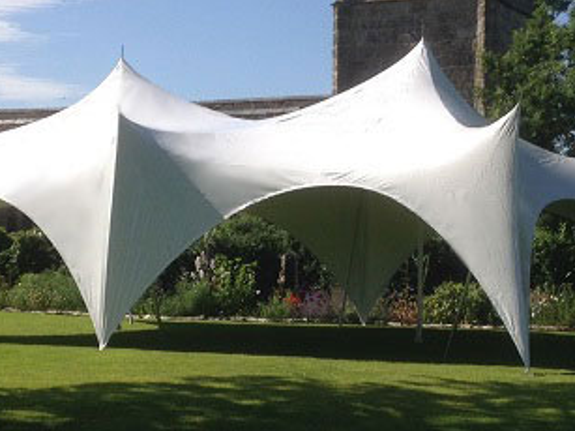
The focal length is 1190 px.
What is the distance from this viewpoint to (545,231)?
683 inches

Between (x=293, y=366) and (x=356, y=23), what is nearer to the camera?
(x=293, y=366)

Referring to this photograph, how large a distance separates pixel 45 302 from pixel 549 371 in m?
9.60

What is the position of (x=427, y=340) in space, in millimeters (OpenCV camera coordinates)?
(1648, 1454, 14032)

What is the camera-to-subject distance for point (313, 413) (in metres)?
7.45

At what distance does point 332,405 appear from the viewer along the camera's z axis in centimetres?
784

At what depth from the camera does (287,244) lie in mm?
19303

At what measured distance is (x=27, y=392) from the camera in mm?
8324

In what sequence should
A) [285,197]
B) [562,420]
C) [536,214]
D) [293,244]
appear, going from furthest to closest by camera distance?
[293,244], [285,197], [536,214], [562,420]

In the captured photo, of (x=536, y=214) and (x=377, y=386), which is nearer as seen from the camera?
(x=377, y=386)

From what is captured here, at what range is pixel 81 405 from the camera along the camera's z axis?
7649 mm

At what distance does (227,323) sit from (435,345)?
4.12m

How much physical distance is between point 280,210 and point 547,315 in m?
4.10

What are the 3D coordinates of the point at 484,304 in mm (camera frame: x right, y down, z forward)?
(2803, 1261, 17023)

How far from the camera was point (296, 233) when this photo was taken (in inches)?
639

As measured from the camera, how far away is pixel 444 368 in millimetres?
10702

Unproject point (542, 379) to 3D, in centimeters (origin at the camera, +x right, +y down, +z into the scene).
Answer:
(206, 132, 970)

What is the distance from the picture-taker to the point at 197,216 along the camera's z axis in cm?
1129

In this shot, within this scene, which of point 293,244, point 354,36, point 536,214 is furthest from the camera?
point 354,36

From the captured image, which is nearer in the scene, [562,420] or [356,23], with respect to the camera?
[562,420]

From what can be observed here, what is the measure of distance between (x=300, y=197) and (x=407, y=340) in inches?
99.6

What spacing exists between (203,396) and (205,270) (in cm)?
1086

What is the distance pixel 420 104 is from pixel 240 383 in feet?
15.1
